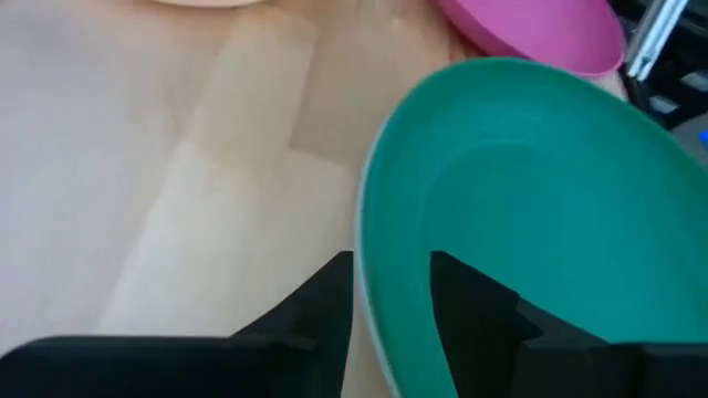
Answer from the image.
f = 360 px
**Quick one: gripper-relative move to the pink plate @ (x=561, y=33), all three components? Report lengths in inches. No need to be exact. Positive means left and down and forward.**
[-7, -4, 10]

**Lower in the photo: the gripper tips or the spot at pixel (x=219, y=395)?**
the spot at pixel (x=219, y=395)

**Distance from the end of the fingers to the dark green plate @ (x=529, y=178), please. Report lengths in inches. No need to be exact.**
6

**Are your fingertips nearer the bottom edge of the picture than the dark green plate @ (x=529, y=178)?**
yes

